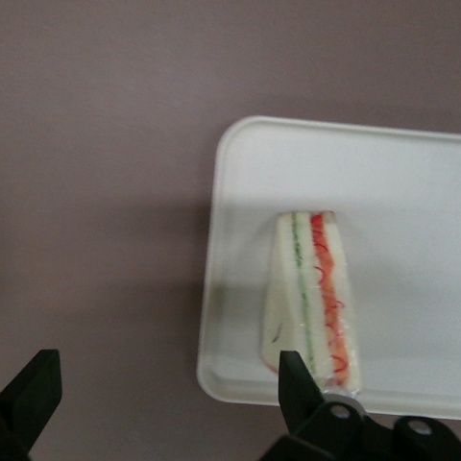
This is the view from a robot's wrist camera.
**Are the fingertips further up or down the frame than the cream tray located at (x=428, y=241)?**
The fingertips are further down in the frame.

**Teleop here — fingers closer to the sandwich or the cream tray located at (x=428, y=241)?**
I'd say the sandwich.

